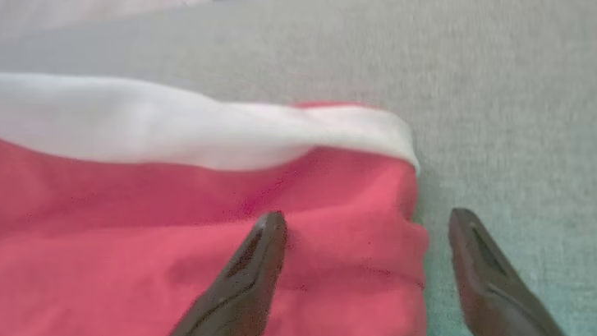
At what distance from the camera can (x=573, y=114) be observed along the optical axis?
12.9 centimetres

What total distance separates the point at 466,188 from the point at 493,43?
6.7 centimetres

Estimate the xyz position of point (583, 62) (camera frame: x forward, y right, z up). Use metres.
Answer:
(0.137, 0.105, 0.040)

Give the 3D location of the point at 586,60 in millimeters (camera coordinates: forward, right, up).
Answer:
(137, 106, 41)

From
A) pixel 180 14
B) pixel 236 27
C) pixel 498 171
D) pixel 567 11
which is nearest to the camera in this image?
pixel 498 171

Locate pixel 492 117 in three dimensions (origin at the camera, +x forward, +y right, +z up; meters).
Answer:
(0.141, 0.071, 0.019)

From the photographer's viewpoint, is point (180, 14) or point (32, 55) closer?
point (180, 14)

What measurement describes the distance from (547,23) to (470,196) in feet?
0.272

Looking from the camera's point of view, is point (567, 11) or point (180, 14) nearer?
point (567, 11)

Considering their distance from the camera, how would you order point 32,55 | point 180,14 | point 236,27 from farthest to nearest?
point 32,55 > point 180,14 > point 236,27

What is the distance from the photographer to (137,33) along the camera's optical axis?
0.262 meters

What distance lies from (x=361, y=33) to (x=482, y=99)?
0.223 ft

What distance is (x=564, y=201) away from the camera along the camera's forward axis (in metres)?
0.117

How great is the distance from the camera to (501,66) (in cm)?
15.0

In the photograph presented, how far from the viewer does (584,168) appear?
0.119 m

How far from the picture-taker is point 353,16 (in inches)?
7.71

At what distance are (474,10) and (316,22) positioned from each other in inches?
2.94

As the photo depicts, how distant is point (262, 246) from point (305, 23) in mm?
142

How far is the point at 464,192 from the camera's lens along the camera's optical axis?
0.131m

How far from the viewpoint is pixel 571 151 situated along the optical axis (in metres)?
0.123

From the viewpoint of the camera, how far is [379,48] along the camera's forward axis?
7.02 inches
